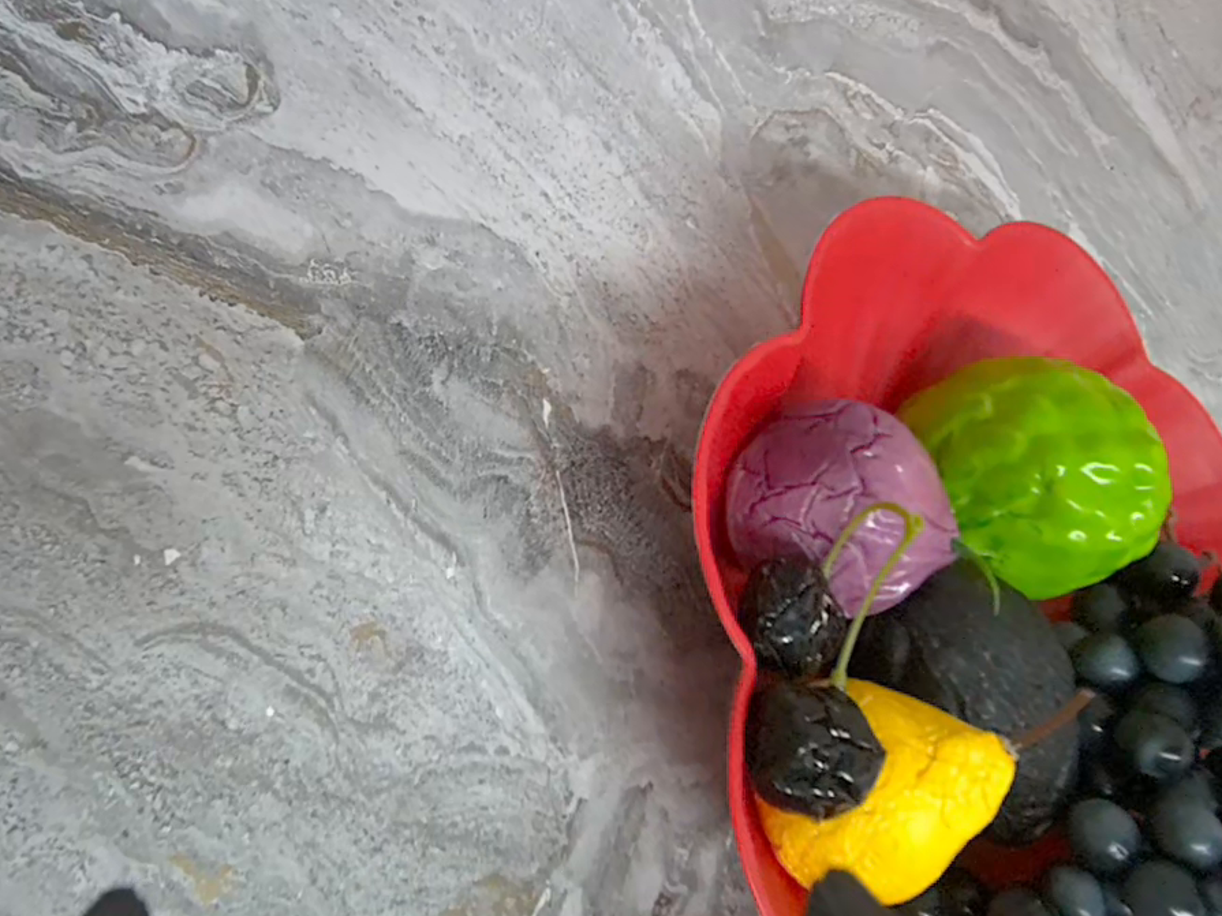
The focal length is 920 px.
Input: If the bumpy green ball at pixel [1043, 445] were pulled directly toward the purple fruit at pixel [834, 458], would it move to the right or left in the image?
Output: Left
Input: If I push the yellow lemon at pixel [944, 781] from its left side, will it move away from the centre or toward the centre of the photo?
Output: Away from the centre
Input: Of the two sideways gaps around the purple fruit at pixel [834, 458], is the gap to the left border the larger one?
Output: Yes
